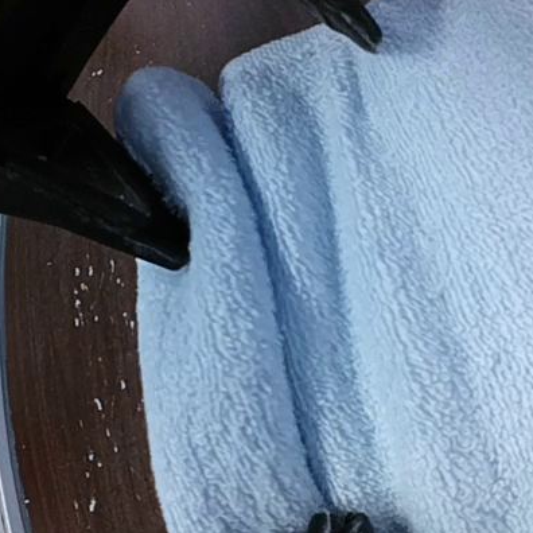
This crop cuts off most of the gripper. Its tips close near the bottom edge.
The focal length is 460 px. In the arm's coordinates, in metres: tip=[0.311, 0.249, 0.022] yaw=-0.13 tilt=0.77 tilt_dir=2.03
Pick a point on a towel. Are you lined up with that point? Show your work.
Towel: pixel (459, 316)
Where the gripper would land if it went straight down: (343, 530)
Error right in the image ≈ 0.028 m
Error up in the image ≈ 0.046 m
Image right, in the arm's axes = (cos(yaw), sin(yaw)) = (cos(-0.13), sin(-0.13)) = (0.992, -0.130)
Image up, in the arm's axes = (-sin(yaw), cos(yaw)) = (0.130, 0.992)
Move = error right × image right + error up × image up = 0.028 × (0.992, -0.130) + 0.046 × (0.130, 0.992) = (0.034, 0.042) m
Goal = tip + move = (0.311, 0.249) + (0.034, 0.042) = (0.345, 0.291) m
Distance to move = √(0.034² + 0.042²) = 0.054 m
Lined up (within 0.02 m)? 0.054 ≥ 0.02, so no
